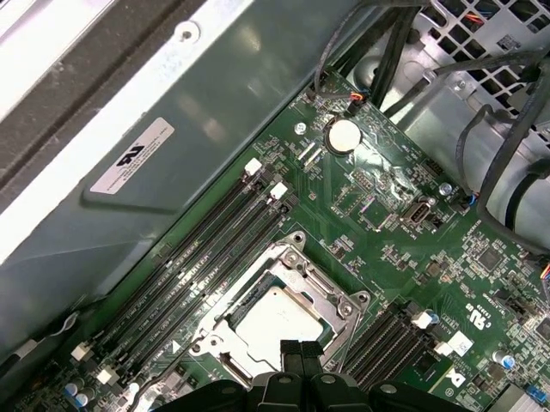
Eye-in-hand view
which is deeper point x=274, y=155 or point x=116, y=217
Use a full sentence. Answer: Looking at point x=274, y=155 and point x=116, y=217, the one further back is point x=274, y=155.
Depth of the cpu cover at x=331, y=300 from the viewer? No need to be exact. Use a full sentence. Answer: The z-distance from the camera to the cpu cover at x=331, y=300 is 21 cm.
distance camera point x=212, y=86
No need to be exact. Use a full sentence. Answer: Judging by eye, point x=212, y=86 is 11 cm from the camera.
